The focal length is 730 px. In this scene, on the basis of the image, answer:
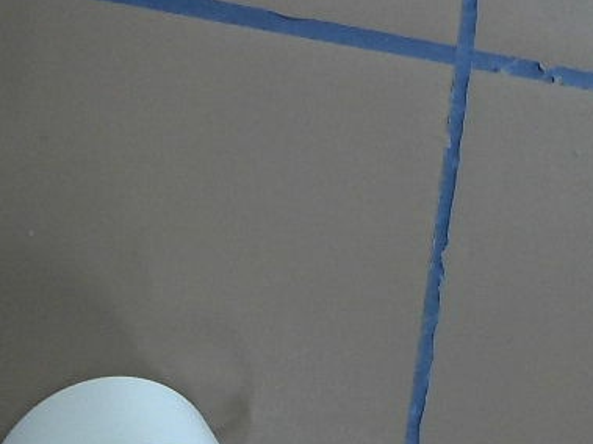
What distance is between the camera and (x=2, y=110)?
0.947 feet

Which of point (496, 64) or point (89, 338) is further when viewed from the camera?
point (496, 64)

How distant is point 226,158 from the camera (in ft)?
1.04

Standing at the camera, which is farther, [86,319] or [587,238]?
[587,238]

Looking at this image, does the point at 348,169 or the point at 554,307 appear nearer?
the point at 348,169

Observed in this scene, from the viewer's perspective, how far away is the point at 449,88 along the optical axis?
349mm

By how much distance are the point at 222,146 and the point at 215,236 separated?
0.04 m

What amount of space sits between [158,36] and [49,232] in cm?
9.4

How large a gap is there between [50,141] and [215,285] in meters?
0.09

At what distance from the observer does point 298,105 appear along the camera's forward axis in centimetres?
32.5

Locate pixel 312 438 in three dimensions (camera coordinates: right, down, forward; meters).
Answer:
(0.007, 0.102, 0.350)

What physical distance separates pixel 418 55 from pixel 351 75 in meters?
0.04

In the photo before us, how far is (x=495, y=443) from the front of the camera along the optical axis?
38.4 centimetres

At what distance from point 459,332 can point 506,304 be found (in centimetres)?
2.9

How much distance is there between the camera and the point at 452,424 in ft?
1.23

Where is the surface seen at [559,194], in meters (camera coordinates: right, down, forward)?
(0.136, -0.014, 0.378)

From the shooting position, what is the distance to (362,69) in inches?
13.12

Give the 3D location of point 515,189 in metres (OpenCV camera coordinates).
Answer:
(0.111, -0.016, 0.369)

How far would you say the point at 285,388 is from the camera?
34.1 cm

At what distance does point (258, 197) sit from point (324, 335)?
0.07 m

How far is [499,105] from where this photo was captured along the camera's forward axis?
360 millimetres
